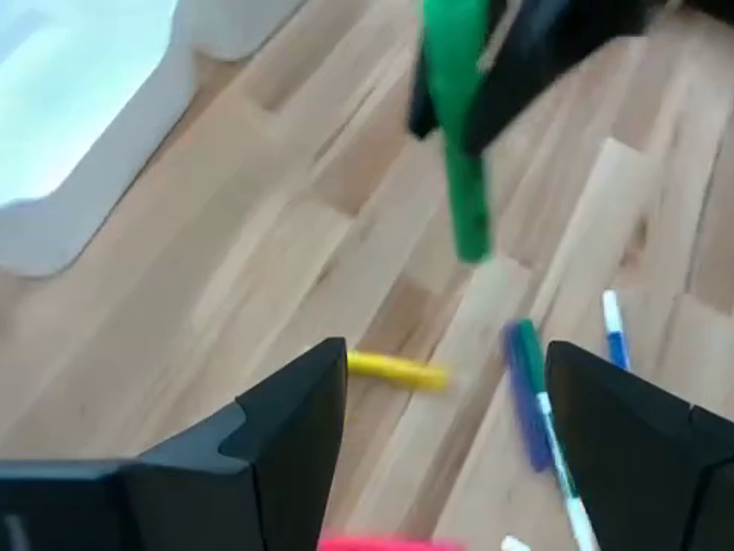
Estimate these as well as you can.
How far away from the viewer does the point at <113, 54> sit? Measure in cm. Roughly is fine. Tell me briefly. I'd say 37 cm.
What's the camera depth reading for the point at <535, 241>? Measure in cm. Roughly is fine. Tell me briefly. 34 cm from the camera.
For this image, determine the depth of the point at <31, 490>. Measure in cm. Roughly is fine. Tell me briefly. Estimated at 4 cm.
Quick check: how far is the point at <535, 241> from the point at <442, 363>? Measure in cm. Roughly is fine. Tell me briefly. Close to 11 cm.
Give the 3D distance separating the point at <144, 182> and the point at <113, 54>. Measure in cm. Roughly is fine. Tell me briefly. Straight line: 11 cm.
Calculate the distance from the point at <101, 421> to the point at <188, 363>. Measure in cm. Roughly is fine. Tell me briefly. 5 cm
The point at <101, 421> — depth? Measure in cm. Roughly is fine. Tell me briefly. Around 28 cm.
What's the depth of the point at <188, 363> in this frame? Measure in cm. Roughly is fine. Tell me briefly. About 29 cm.
